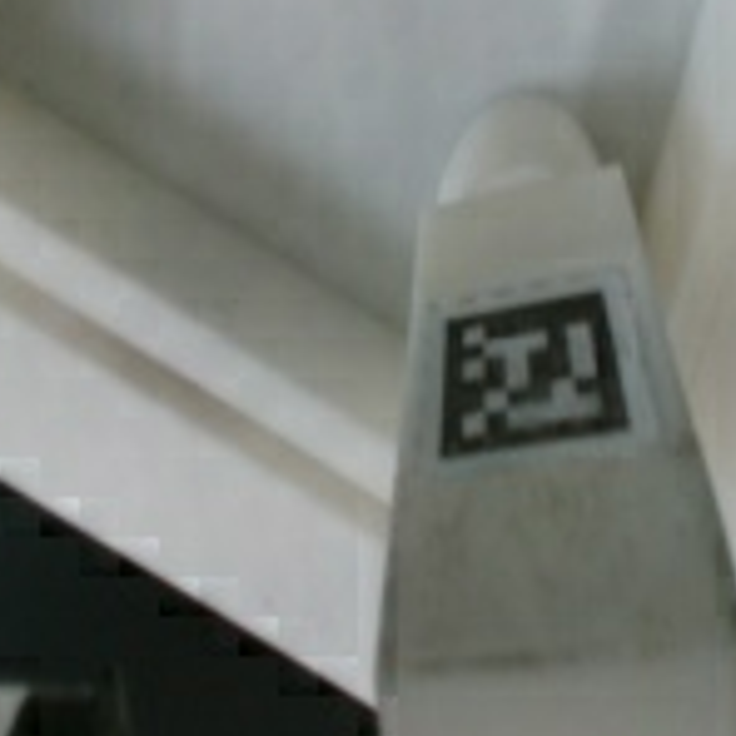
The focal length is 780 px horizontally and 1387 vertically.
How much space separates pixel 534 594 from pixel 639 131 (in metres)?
0.088

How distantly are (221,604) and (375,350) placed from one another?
39 mm

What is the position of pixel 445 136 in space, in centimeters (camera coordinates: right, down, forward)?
(1.5, -2.5, 14.7)

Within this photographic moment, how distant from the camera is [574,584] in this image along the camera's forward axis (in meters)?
0.069

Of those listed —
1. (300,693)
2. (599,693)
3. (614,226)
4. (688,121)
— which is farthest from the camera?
(300,693)

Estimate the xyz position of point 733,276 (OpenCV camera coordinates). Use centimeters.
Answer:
(5.7, -0.8, 11.9)

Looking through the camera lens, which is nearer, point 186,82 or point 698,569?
point 698,569

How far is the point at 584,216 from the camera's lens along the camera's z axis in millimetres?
109

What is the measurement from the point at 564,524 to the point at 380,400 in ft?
0.230

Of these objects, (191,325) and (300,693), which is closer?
(191,325)

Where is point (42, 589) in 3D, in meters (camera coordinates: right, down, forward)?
(-0.076, 0.029, 0.188)

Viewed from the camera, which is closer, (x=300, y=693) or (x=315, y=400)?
(x=315, y=400)

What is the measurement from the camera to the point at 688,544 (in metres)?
0.068

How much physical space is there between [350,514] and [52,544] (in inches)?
3.27

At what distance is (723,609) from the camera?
0.209 feet

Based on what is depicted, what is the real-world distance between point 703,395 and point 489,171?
41 millimetres

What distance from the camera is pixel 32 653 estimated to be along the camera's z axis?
7.63 inches

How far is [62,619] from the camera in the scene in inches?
7.47

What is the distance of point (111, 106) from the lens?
15.4cm

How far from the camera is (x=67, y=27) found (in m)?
0.151

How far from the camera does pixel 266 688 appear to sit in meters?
0.188

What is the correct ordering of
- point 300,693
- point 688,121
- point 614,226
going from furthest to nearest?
point 300,693
point 688,121
point 614,226
